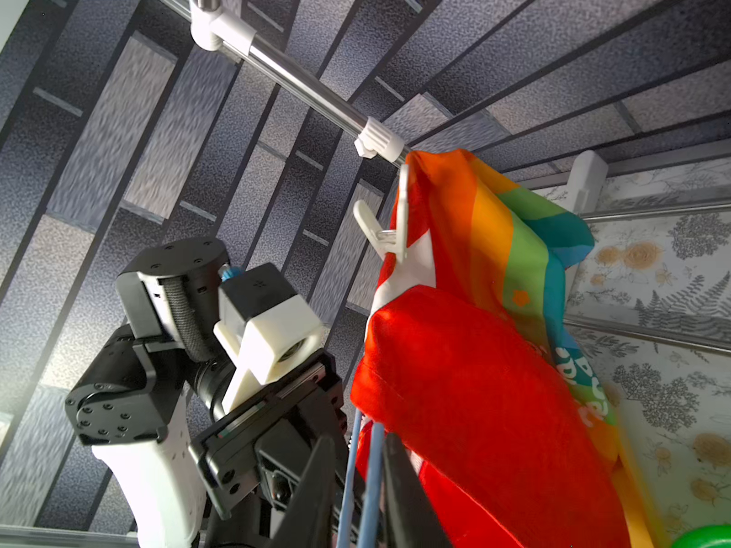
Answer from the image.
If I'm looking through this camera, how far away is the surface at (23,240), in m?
0.536 meters
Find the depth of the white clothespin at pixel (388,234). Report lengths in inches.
8.7 inches
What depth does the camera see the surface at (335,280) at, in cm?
79.1 centimeters
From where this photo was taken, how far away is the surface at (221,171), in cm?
65.7 centimeters
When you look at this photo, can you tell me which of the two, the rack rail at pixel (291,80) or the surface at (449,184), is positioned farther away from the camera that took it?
the rack rail at pixel (291,80)
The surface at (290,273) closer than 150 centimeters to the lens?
yep
